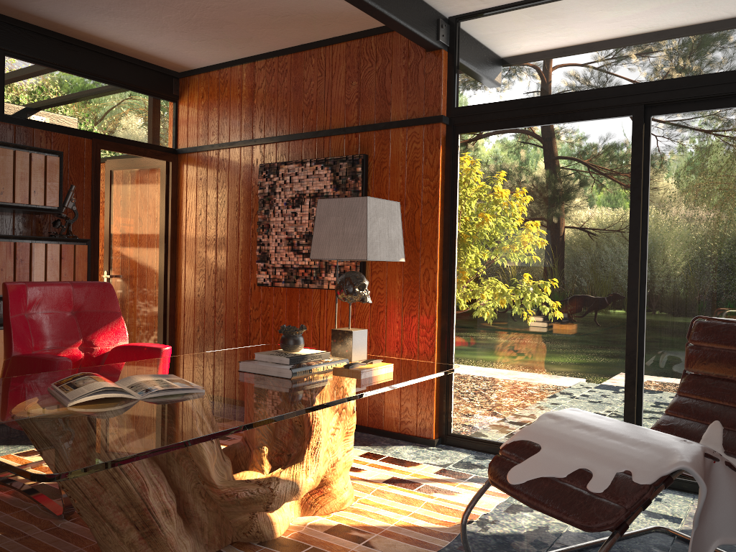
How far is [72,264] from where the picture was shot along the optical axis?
4.06 metres

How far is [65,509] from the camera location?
259cm

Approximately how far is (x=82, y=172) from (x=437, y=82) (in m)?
2.53

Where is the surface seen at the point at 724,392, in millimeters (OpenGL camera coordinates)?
(1422, -465, -2539)

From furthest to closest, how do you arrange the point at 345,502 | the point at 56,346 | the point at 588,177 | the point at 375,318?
the point at 375,318
the point at 588,177
the point at 56,346
the point at 345,502

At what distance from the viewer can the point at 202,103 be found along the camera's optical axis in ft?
16.3

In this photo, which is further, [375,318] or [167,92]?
[167,92]

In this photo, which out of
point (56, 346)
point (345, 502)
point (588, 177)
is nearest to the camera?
point (345, 502)

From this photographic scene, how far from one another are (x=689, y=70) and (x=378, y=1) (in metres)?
1.57

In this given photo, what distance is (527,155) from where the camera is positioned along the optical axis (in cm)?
358

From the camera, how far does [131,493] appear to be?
6.21ft

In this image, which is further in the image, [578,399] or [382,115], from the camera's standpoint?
[382,115]

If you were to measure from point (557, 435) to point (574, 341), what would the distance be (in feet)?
4.43

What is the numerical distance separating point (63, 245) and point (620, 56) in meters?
3.43

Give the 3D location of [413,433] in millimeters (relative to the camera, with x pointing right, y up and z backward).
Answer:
(279, -964, -3896)

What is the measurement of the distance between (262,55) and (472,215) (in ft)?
6.59

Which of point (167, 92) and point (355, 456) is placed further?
point (167, 92)

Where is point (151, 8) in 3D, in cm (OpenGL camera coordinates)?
(-130, 160, -382)

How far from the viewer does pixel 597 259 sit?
336 cm

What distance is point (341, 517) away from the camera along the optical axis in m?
2.69

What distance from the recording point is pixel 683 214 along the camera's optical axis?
10.4 feet

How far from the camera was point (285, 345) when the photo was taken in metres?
2.61

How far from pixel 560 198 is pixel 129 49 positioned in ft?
10.5
